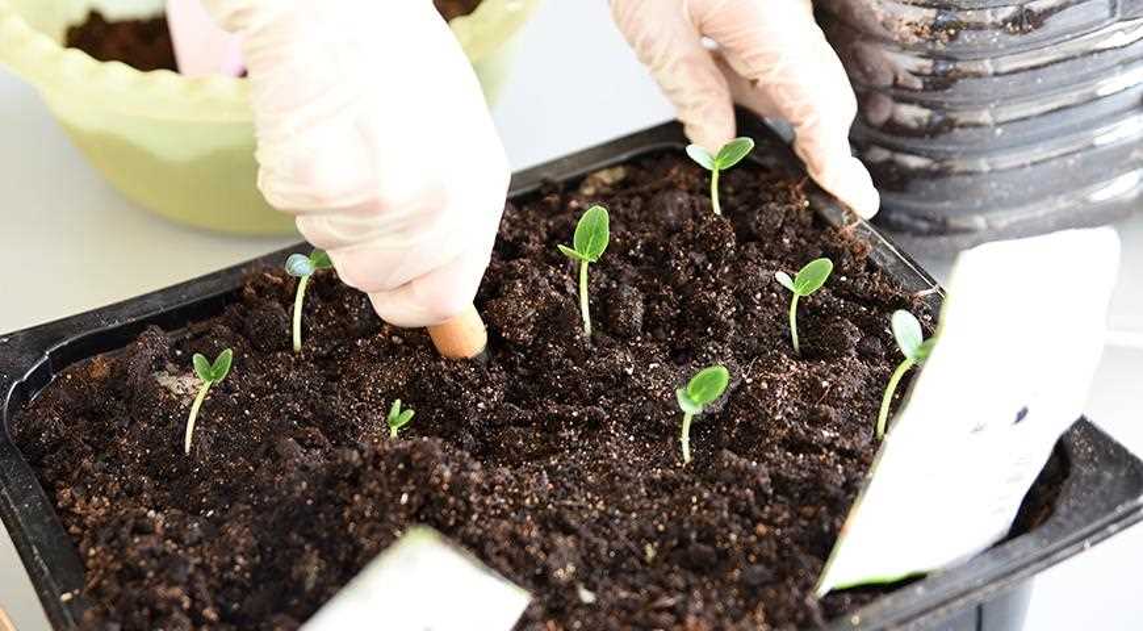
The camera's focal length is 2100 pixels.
How far away does the thin green stem at (890, 396) sit from the point where this was shot, in mm?

790 millimeters

hey which is further back, the white plastic tag in soil at (983, 405) or the seedling at (589, 251)

the seedling

From the camera, how far is the spot at (396, 537), in mm?

739 millimeters

Is it the spot at (809, 172) or the spot at (29, 133) that's farther from the camera?

the spot at (29, 133)

What's the range from the camera to the spot at (706, 433), in mm?

803 millimeters

